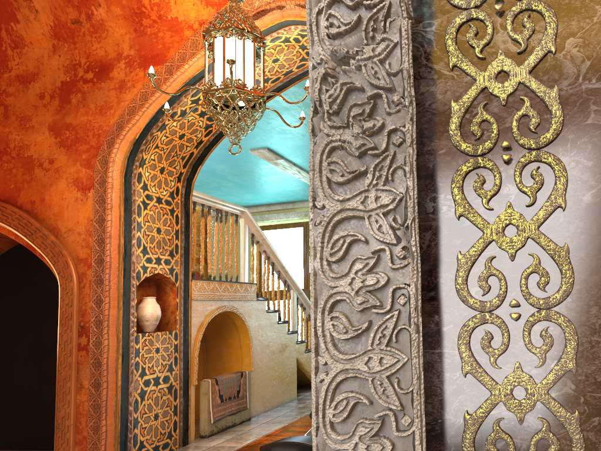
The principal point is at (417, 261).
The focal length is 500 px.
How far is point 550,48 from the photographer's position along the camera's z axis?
1.09 meters

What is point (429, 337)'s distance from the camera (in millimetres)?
1098

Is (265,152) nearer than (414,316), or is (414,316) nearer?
(414,316)

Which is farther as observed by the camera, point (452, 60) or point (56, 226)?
point (56, 226)

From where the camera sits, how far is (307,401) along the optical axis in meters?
8.45

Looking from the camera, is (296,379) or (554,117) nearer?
(554,117)

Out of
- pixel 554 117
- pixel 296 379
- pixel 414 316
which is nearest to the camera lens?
pixel 414 316

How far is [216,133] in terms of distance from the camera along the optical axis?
6076 millimetres

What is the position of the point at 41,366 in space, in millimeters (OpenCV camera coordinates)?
(-4627, 1290, 6121)

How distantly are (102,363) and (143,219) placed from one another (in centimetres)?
155

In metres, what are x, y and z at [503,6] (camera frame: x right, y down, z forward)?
(0.18, -0.58, 1.13)

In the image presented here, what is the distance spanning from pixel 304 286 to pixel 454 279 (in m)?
12.4

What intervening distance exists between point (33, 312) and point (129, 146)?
2.74 m

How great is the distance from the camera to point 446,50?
114 cm

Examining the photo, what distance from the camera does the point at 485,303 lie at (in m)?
1.07

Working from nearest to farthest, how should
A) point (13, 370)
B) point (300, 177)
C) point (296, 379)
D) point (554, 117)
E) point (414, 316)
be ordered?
point (414, 316)
point (554, 117)
point (13, 370)
point (296, 379)
point (300, 177)

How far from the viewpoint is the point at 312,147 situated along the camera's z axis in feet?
3.60

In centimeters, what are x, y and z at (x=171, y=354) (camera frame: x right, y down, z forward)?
(-285, 108, 575)

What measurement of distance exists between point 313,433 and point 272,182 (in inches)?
425

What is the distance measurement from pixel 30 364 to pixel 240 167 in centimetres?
503

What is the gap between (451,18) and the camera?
3.78 ft

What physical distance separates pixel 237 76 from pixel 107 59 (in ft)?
8.68

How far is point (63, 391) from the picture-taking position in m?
5.02
